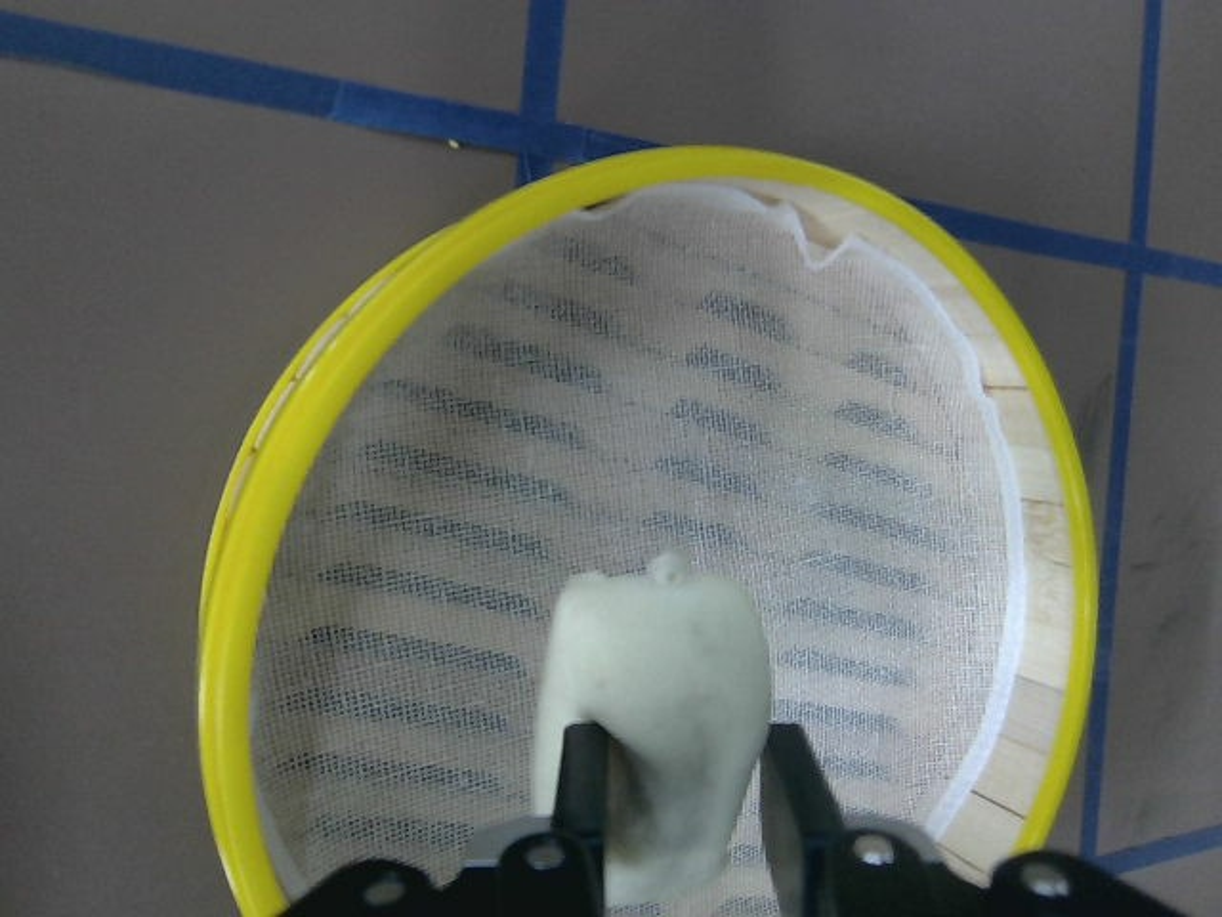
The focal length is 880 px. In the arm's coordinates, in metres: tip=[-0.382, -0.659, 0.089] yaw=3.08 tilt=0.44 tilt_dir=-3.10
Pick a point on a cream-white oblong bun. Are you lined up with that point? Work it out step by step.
Cream-white oblong bun: at (655, 654)
Where the gripper would land: (684, 778)
Error right in the image ≈ -0.007 m
Error up in the image ≈ 0.025 m
Image right, in the arm's axes = (cos(yaw), sin(yaw)) = (cos(3.08), sin(3.08)) = (-0.998, 0.062)
Image up, in the arm's axes = (-sin(yaw), cos(yaw)) = (-0.062, -0.998)
Move = error right · image right + error up · image up = -0.007 · (-0.998, 0.062) + 0.025 · (-0.062, -0.998) = (0.005, -0.025) m
Goal = tip + move = (-0.382, -0.659) + (0.005, -0.025) = (-0.377, -0.684) m
Distance to move = √(0.005² + (-0.025)²) = 0.025 m
Lined up (within 0.02 m)? 0.025 ≥ 0.02, so no
